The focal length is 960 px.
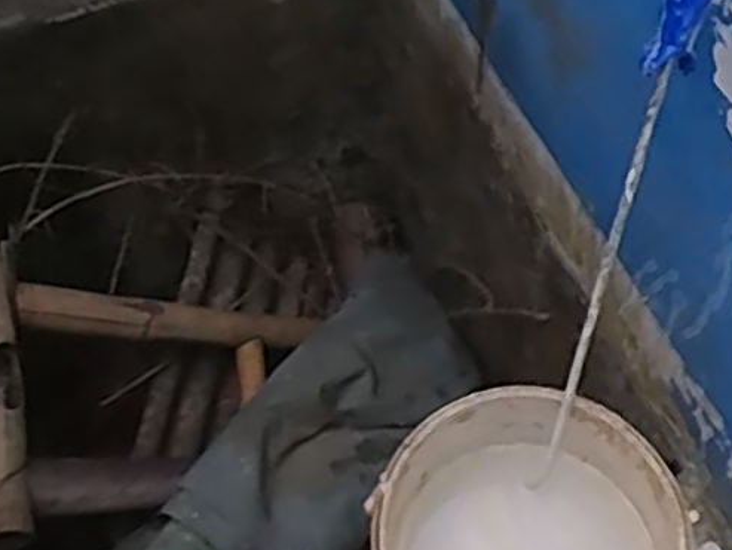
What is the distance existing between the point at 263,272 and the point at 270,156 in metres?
0.177

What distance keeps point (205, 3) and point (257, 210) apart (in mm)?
380

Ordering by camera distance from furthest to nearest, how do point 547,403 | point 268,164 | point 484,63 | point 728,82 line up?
1. point 268,164
2. point 484,63
3. point 547,403
4. point 728,82

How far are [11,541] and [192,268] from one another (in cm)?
49.7

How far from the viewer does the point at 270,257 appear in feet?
5.072

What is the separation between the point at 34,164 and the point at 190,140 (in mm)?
210

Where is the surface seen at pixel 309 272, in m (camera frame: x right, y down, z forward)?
(-0.092, -0.004, 1.569)

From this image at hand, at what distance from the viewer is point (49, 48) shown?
3.779 feet

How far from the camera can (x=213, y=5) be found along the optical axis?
1.180m

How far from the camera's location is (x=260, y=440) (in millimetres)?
1020

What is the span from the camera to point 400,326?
118.5 centimetres

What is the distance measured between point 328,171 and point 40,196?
491 millimetres

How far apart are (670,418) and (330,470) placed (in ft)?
1.428

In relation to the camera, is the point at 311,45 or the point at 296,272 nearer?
the point at 311,45

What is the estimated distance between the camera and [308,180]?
147.6 cm

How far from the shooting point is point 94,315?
1.151 meters

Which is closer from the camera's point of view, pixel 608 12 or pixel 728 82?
pixel 728 82

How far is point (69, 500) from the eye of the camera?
1007 millimetres

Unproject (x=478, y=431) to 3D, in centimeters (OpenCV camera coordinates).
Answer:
(7.6, 10.4, 64.2)

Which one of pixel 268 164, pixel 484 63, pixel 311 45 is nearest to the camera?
pixel 484 63

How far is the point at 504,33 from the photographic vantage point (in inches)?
32.13

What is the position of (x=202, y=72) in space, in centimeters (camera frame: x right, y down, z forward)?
(-21.5, -26.8, 125.9)
